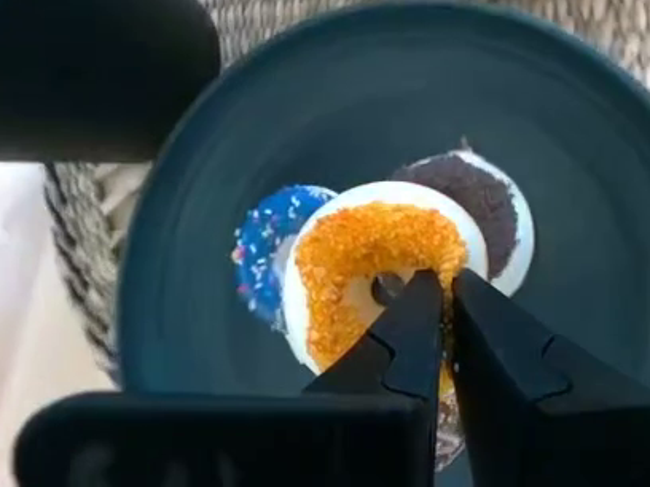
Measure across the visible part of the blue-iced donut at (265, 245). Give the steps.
Actual size ~ 4.4 cm
Edge pixels: (248, 309), (297, 185)
Apparent size = sqrt((297 - 248)**2 + (309 - 185)**2) = 133 px
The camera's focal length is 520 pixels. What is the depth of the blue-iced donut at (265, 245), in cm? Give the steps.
Distance = focal length * actual size / apparent size = 520 * 4.4 / 133 = 17.2 cm
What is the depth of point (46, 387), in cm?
22.8
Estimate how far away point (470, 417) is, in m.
0.085
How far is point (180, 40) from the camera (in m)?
0.190
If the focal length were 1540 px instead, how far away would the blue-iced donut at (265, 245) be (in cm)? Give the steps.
Distance = focal length * actual size / apparent size = 1540 * 4.4 / 133 = 50.9 cm
